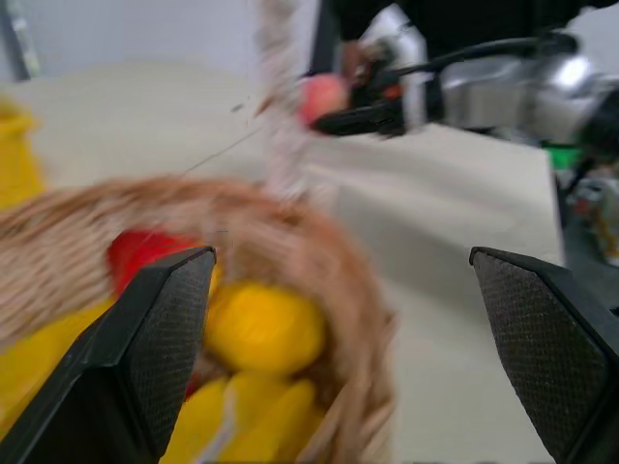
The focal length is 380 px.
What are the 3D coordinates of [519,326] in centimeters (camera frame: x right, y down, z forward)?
(4.5, 2.0, 8.1)

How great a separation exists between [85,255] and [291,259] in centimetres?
12.3

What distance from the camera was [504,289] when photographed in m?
0.09

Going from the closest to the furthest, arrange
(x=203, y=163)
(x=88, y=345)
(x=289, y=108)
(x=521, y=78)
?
(x=88, y=345), (x=289, y=108), (x=521, y=78), (x=203, y=163)

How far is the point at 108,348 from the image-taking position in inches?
2.33

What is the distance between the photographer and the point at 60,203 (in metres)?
0.19

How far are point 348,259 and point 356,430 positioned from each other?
83 mm

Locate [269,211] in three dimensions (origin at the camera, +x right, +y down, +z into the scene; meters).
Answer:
(-0.023, -0.013, 0.215)

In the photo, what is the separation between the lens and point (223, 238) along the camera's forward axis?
24.3 cm

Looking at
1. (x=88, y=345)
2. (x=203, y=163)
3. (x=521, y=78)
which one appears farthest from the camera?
(x=203, y=163)

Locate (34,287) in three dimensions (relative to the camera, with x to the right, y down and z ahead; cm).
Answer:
(-15.3, 3.0, 20.9)

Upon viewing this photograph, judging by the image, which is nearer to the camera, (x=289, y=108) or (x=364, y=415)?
(x=364, y=415)

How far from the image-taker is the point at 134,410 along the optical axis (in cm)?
6.1

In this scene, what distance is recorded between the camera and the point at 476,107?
314 mm

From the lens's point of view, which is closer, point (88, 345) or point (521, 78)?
point (88, 345)

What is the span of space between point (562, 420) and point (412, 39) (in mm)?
349

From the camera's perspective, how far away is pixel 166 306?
0.237 ft

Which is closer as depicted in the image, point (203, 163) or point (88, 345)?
point (88, 345)

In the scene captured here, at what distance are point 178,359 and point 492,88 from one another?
31.5cm

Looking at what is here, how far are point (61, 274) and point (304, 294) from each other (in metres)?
0.14

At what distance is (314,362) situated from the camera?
20.8 centimetres

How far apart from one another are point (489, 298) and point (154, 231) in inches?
7.66

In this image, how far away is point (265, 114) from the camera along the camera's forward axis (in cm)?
18.9
